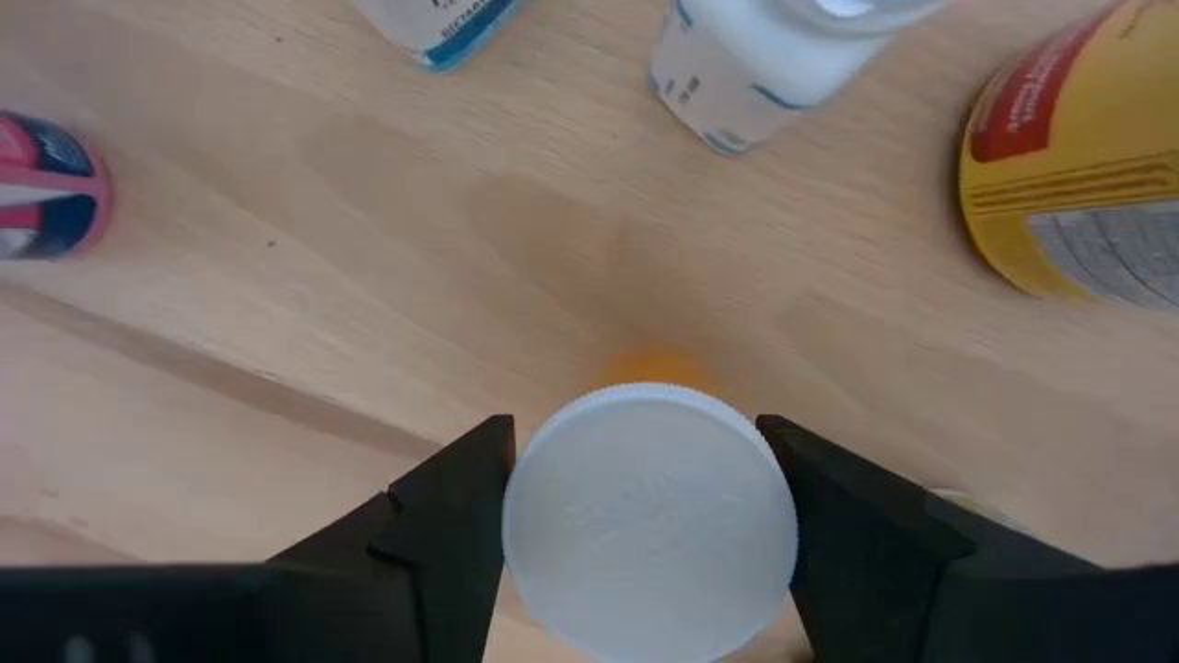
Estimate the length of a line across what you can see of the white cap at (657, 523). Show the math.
Physical size ≈ 4.3 cm
Edge pixels: (503, 523), (796, 523)
Size in the image = 796 − 503 = 293 px
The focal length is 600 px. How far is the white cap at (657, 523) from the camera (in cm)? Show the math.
Depth = focal length × physical size / size in the image = 600 × 4.3 / 293 = 8.8 cm
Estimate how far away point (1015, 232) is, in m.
0.140
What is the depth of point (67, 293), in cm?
17.1
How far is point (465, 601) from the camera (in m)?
0.076
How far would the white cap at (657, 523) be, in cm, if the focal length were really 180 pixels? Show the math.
Depth = focal length × physical size / size in the image = 180 × 4.3 / 293 = 2.6 cm
